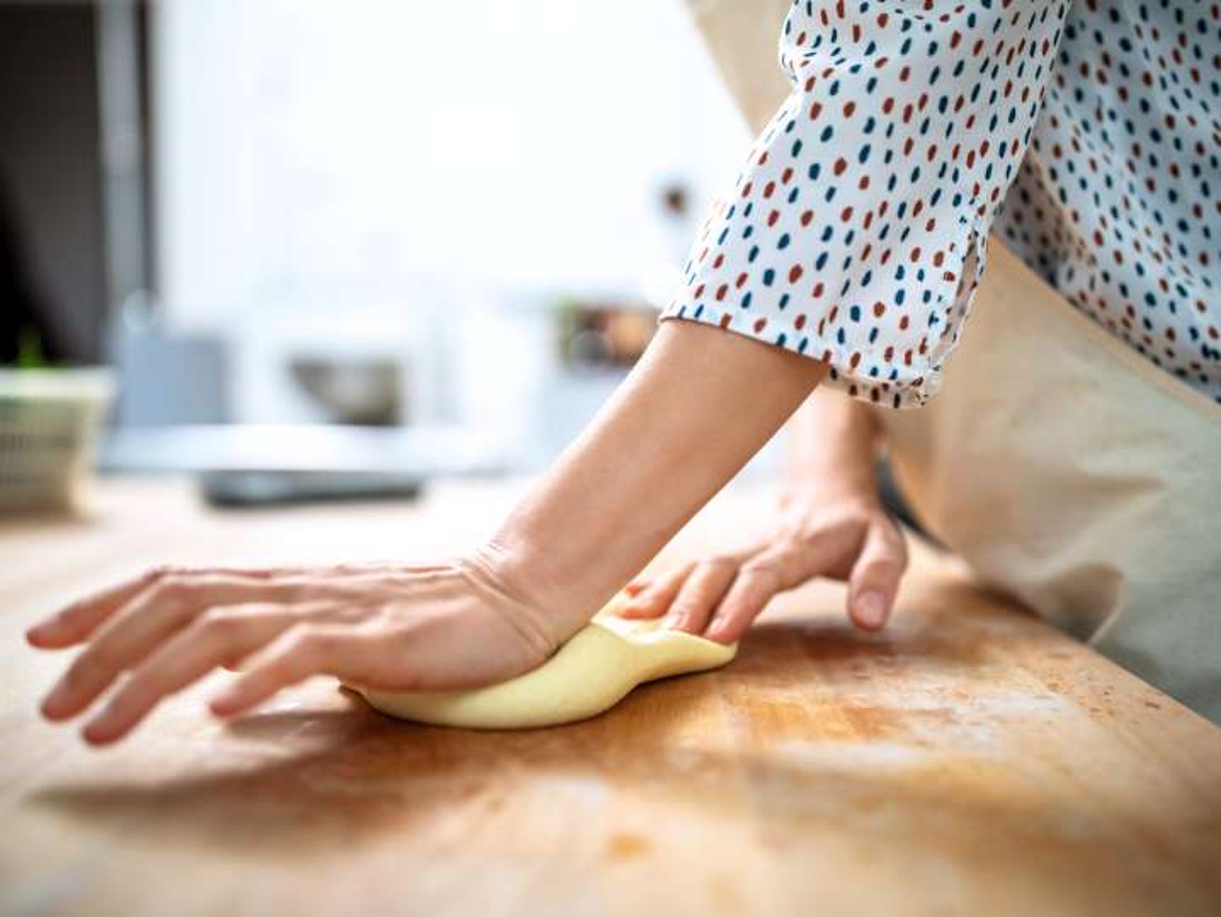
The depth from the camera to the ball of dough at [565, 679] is 22.0 in.
